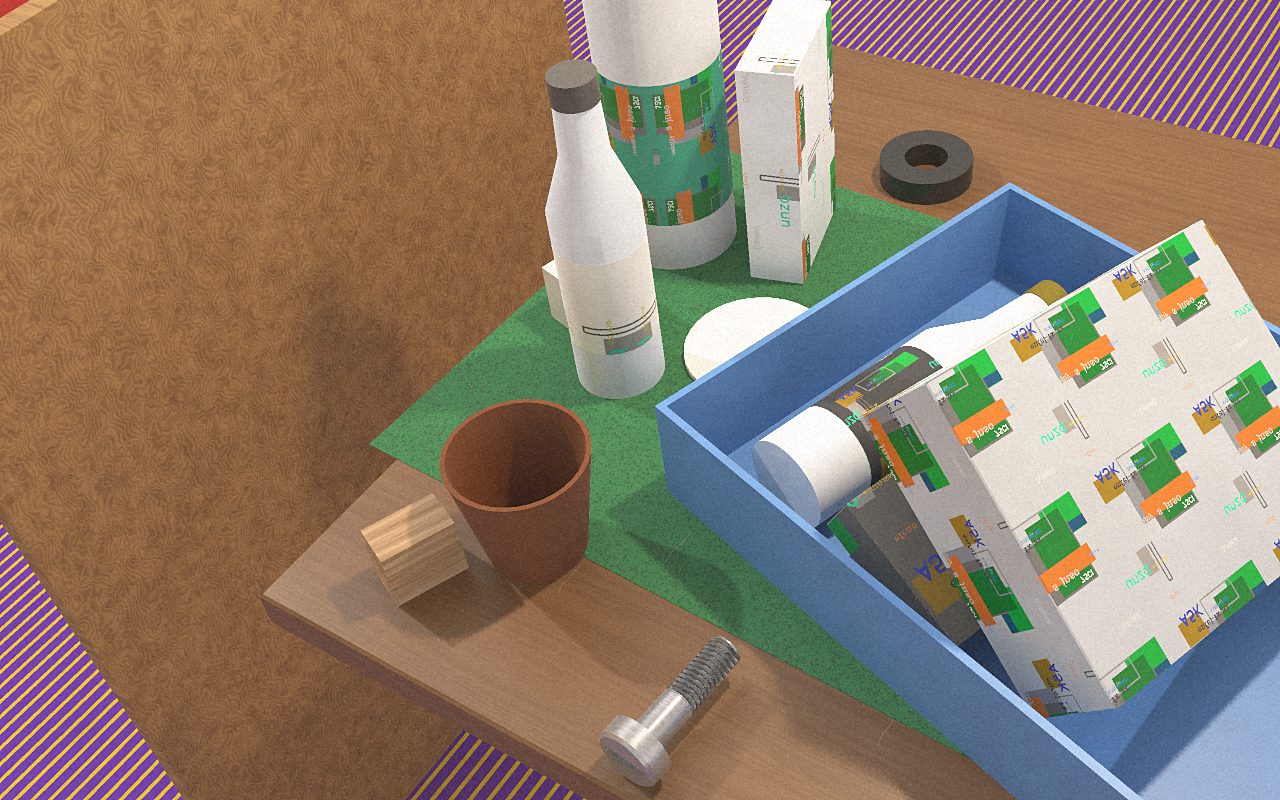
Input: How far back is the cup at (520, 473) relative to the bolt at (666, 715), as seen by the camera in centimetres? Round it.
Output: 13cm, approximately.
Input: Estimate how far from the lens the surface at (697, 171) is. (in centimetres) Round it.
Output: I'd say 98cm.
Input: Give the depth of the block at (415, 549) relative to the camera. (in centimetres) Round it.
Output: I'd say 83cm.
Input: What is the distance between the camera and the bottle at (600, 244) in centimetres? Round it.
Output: Looks like 86cm.
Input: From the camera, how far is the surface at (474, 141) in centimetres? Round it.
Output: It's roughly 136cm from the lens.
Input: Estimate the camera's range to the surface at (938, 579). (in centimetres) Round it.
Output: About 75cm.
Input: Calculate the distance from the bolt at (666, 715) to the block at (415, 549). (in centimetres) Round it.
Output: It comes to 19cm.
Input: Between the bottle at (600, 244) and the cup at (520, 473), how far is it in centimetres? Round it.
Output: They're about 15cm apart.
